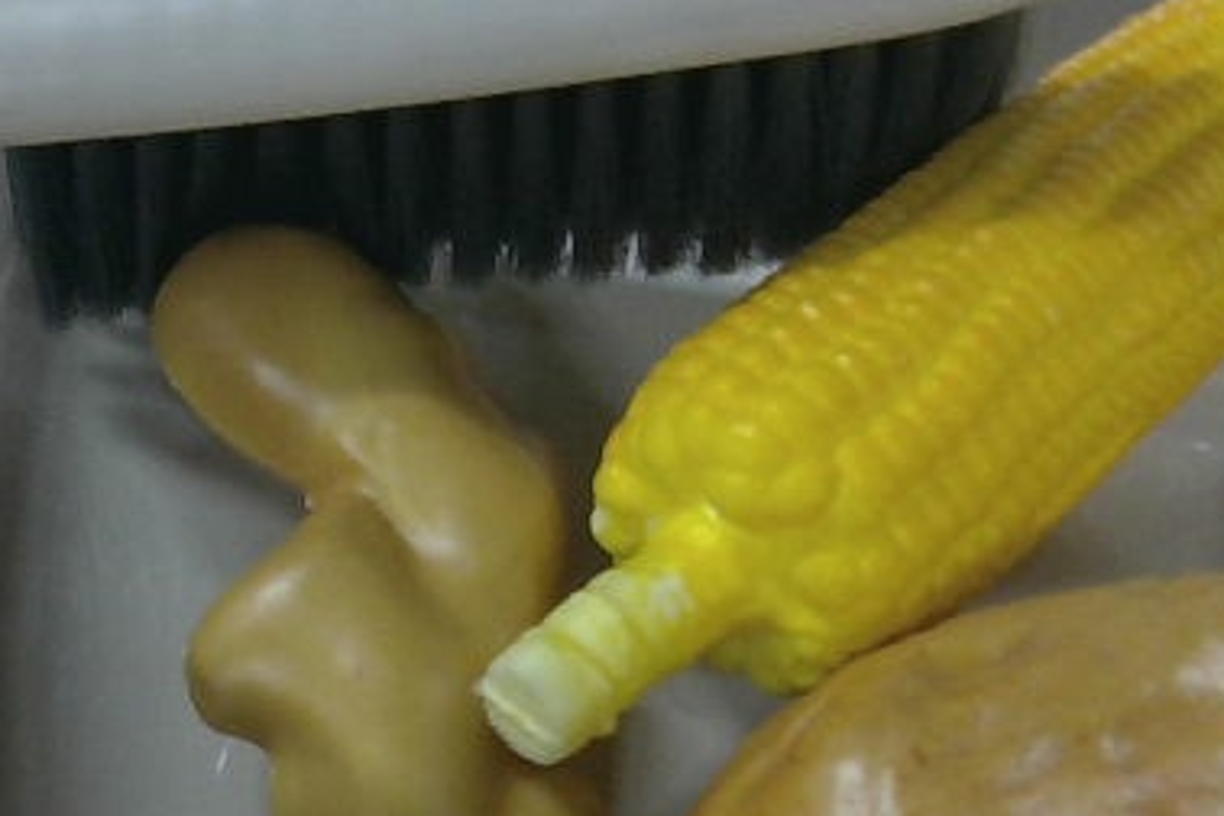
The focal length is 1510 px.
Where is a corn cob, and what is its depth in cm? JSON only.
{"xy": [875, 432], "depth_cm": 17.3}
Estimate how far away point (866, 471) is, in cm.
17.2
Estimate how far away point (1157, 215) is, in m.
0.190
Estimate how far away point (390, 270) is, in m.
0.219
